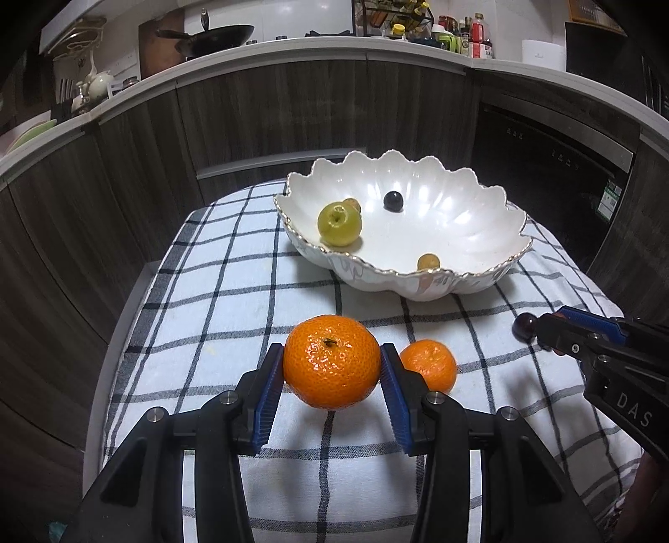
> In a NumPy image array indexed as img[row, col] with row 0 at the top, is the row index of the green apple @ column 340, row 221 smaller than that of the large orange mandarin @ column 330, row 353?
Yes.
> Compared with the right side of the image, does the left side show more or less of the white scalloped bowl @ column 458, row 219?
Less.
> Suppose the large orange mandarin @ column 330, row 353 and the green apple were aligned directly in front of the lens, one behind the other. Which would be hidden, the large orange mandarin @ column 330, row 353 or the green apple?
The green apple.
